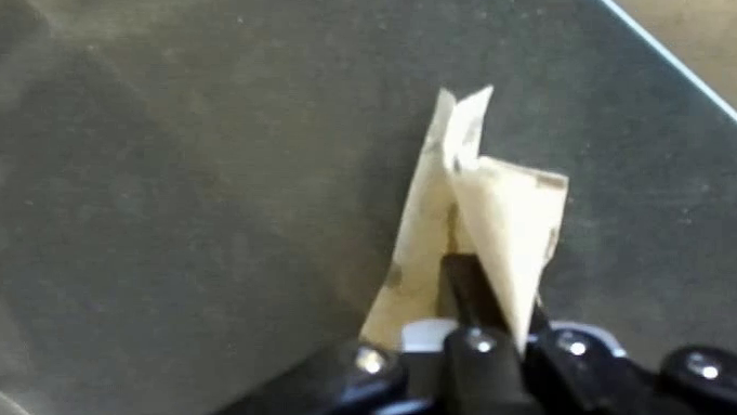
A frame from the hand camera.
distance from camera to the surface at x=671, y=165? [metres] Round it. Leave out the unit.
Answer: 0.17
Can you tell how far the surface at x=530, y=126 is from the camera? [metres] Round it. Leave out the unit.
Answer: 0.17
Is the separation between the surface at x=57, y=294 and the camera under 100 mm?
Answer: No
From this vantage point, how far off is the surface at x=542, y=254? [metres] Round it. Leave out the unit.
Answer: 0.15
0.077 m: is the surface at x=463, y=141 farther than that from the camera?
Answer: Yes
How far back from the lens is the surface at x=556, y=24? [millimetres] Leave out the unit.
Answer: 168
